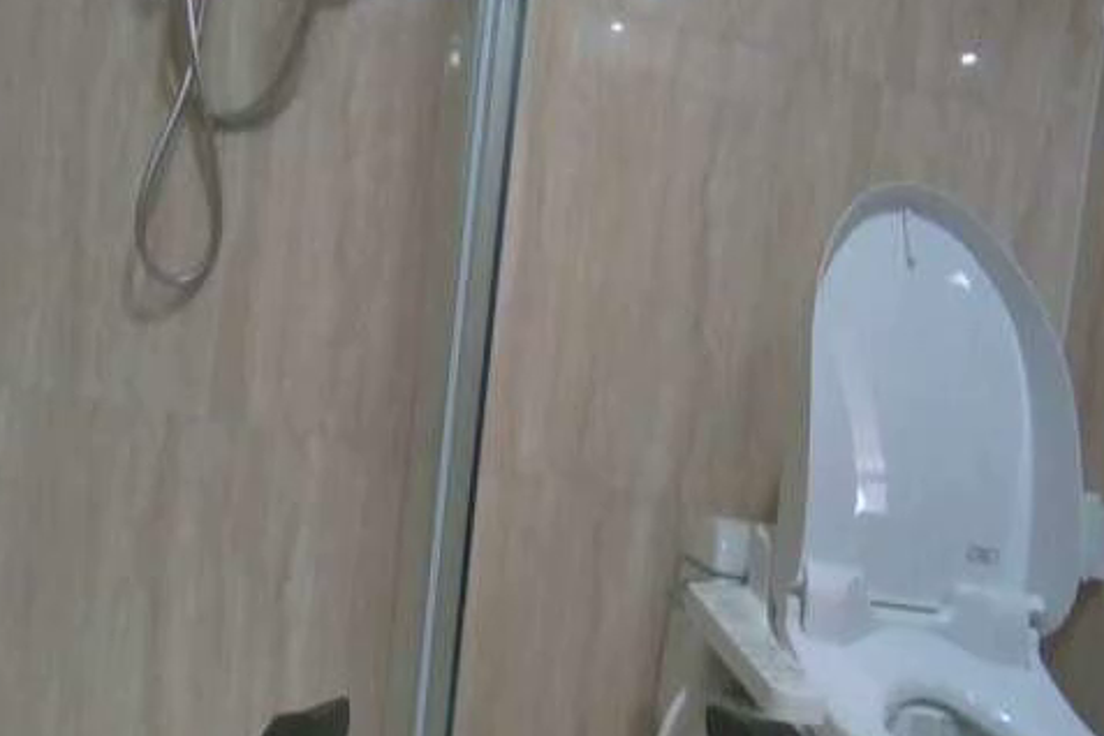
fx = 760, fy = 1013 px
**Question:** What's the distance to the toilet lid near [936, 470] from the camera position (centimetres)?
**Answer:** Roughly 106.2 cm.

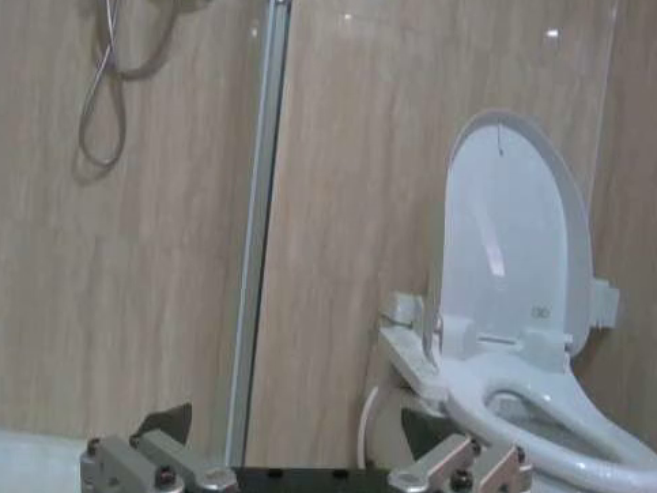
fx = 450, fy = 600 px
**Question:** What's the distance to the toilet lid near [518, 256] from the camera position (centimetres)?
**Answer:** Roughly 115.1 cm.

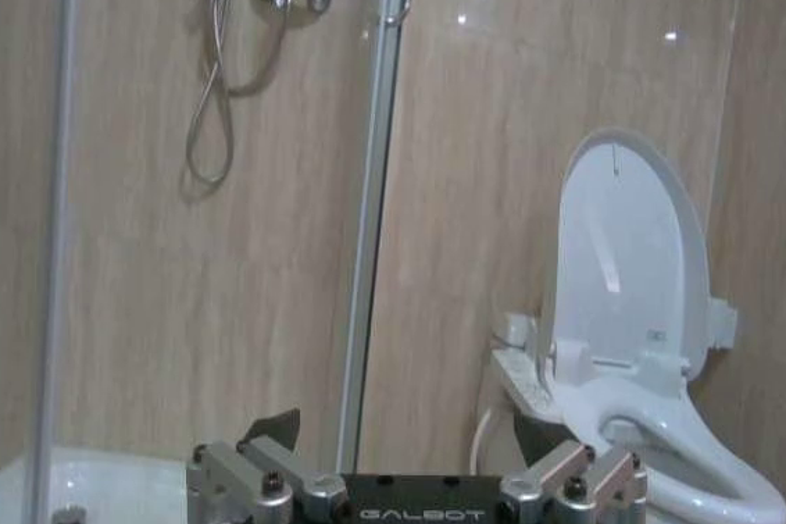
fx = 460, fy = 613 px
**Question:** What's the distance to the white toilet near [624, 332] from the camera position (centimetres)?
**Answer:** Roughly 113.2 cm.

